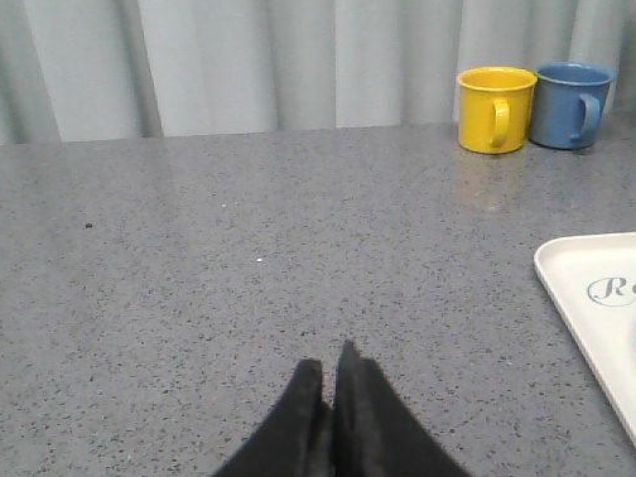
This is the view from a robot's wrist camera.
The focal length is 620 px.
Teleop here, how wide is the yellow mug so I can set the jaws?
66 millimeters

